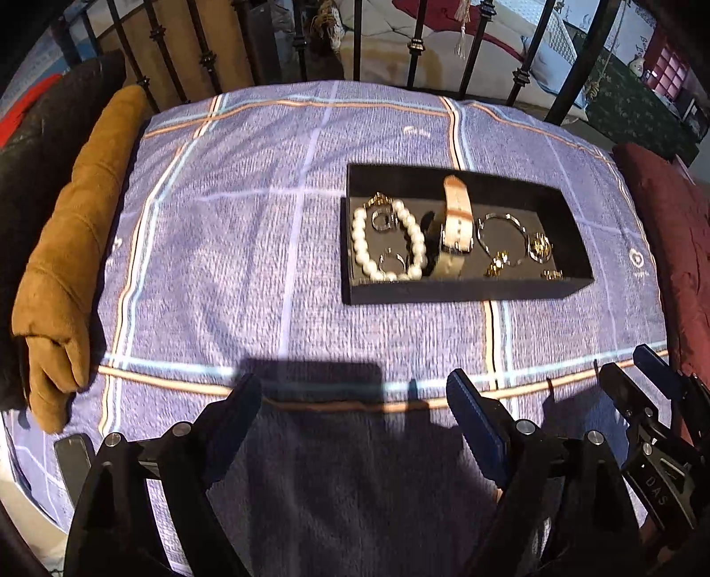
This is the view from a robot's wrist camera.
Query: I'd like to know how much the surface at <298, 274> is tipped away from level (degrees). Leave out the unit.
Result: 0
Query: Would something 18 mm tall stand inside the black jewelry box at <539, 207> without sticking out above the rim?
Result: yes
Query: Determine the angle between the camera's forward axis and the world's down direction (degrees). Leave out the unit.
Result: 21
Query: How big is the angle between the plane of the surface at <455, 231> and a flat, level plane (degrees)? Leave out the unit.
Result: 22
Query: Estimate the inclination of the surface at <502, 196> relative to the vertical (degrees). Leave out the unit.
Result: 0
